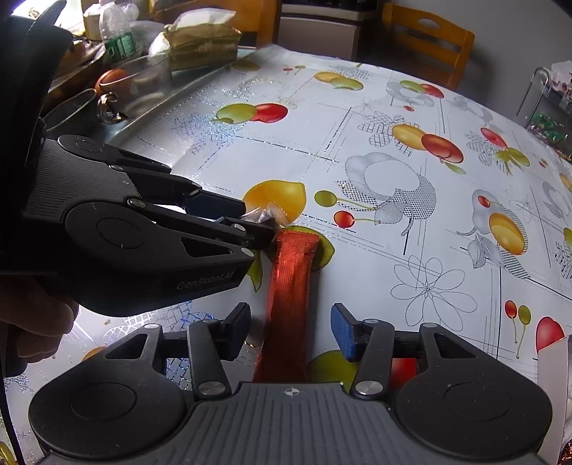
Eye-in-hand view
camera to pixel x=105, y=58 distance pls -> 34.8 centimetres
Report the depth value at the long red foil snack stick @ x=290, y=304. -> 14.9 centimetres
Please verify whether the lens is less than 10 centimetres from pixel x=111, y=231. -> yep
Given pixel x=464, y=361 and pixel x=375, y=118, return the one closer to the camera. -> pixel x=464, y=361
Which is nearer in depth, pixel x=340, y=166 or pixel x=322, y=301? -> pixel x=322, y=301
Could you check if pixel x=112, y=322 is closer to the camera than 9 centimetres? -> nope
What's the length of the vector from pixel x=111, y=231 to the long red foil snack stick @ x=290, y=304? -> 10.3 centimetres
